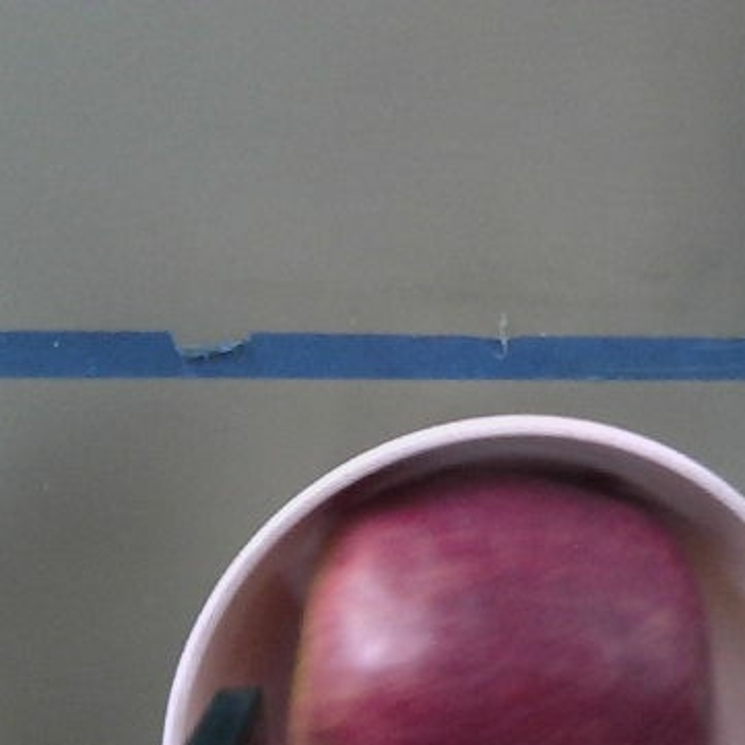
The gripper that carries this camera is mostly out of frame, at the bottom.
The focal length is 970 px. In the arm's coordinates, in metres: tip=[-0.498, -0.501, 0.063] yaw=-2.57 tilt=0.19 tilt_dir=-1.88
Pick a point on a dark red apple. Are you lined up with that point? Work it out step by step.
Dark red apple: pixel (496, 684)
Spot straight below the gripper: (532, 725)
Error right in the image ≈ -0.007 m
Error up in the image ≈ 0.008 m
Image right, in the arm's axes = (cos(yaw), sin(yaw)) = (cos(-2.57), sin(-2.57)) = (-0.841, -0.541)
Image up, in the arm's axes = (-sin(yaw), cos(yaw)) = (0.541, -0.841)
Move = error right * image right + error up * image up = -0.007 * (-0.841, -0.541) + 0.008 * (0.541, -0.841) = (0.010, -0.003) m
New position = tip + move = (-0.498, -0.501) + (0.010, -0.003) = (-0.488, -0.504) m
Length of the move = sqrt(0.010^2 + (-0.003)^2) = 0.010 m
Lined up (within 0.02 m)? 0.010 < 0.02, so yes
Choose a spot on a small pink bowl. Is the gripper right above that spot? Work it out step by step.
Small pink bowl: pixel (221, 640)
Spot straight below the gripper: (532, 725)
Error right in the image ≈ -0.052 m
Error up in the image ≈ 0.014 m
Image right, in the arm's axes = (cos(yaw), sin(yaw)) = (cos(-2.57), sin(-2.57)) = (-0.841, -0.541)
Image up, in the arm's axes = (-sin(yaw), cos(yaw)) = (0.541, -0.841)
Move = error right * image right + error up * image up = -0.052 * (-0.841, -0.541) + 0.014 * (0.541, -0.841) = (0.051, 0.016) m
New position = tip + move = (-0.498, -0.501) + (0.051, 0.016) = (-0.447, -0.485) m
Length of the move = sqrt(0.051^2 + 0.016^2) = 0.053 m
Lined up (within 0.02 m)? 0.053 >= 0.02, so no
